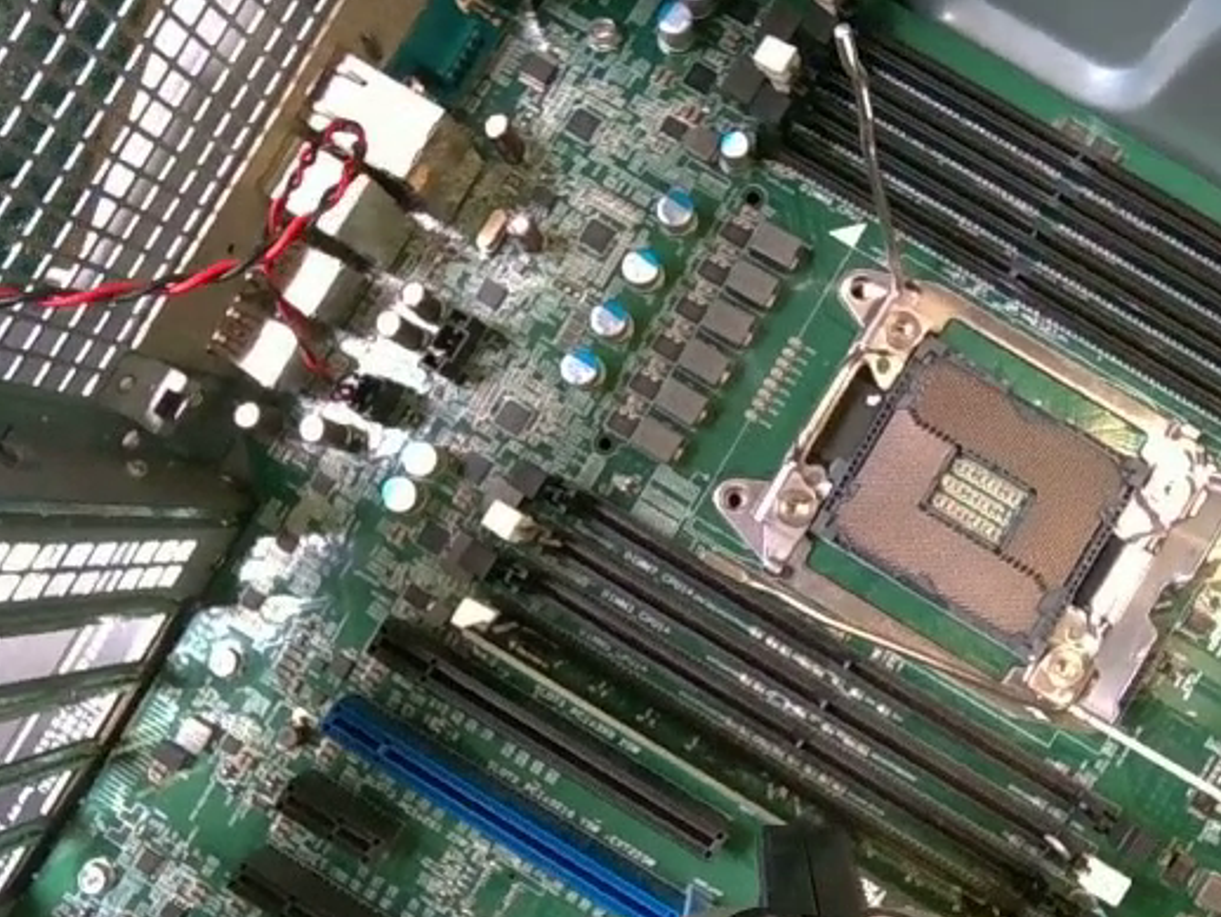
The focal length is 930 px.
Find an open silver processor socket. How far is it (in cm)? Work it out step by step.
Location: (972, 489)
Endpoints: (815, 413), (1154, 607)
Apparent size = √((1154 − 815)² + (607 − 413)²) = 391 px
True size ≈ 8.5 cm
Distance from the camera = focal length × true size / apparent size = 930 × 8.5 / 391 = 20.2 cm
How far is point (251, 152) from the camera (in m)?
0.18
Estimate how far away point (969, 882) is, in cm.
20.6
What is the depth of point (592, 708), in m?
0.21
